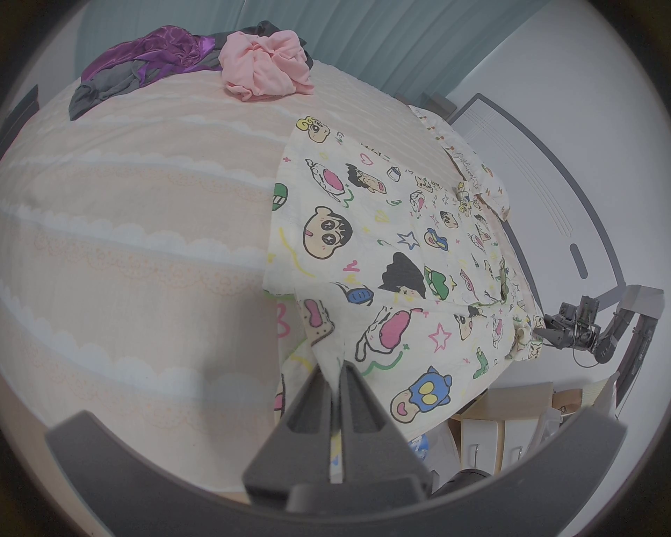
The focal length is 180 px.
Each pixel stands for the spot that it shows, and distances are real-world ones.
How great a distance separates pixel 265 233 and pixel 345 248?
0.060 m

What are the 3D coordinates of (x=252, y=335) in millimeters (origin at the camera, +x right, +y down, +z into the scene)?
(-46, 37, 93)

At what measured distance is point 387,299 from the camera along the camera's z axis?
114 millimetres

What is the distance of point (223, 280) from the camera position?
3.83 inches

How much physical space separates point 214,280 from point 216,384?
57mm

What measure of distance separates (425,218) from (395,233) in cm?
9.9

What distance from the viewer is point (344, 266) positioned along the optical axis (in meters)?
0.132

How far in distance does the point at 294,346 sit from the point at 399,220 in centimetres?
16.8

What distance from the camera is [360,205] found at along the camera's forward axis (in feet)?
0.603

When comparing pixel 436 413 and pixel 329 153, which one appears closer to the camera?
pixel 436 413

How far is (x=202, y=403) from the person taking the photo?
6.6 centimetres

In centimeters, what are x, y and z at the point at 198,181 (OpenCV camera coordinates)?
(-10.6, -6.7, 11.2)

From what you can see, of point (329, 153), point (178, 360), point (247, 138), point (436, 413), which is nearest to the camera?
point (178, 360)

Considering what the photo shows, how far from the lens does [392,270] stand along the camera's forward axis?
142 mm

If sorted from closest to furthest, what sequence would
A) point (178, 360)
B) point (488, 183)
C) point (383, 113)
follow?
1. point (178, 360)
2. point (383, 113)
3. point (488, 183)

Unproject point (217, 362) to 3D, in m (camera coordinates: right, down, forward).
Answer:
(-0.061, 0.049, 0.079)

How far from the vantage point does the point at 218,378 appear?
0.247 ft

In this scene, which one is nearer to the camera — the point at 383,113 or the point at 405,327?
the point at 405,327

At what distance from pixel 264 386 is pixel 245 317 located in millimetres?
40

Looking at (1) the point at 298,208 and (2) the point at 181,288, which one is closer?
(2) the point at 181,288

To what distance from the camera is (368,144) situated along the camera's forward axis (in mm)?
268

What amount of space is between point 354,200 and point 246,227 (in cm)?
11.2

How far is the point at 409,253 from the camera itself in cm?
16.6
